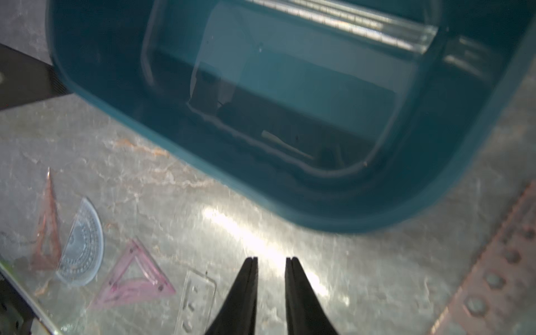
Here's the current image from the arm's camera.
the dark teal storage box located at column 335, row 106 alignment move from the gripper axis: 1.9 inches right / 2.4 inches up
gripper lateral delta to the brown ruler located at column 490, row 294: 5.5 inches right
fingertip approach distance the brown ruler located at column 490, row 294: 0.4 inches
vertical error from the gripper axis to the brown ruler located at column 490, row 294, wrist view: 1.4 inches down
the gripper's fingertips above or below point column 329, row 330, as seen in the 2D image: above
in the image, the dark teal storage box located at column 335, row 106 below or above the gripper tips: above
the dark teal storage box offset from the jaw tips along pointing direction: 3.1 inches
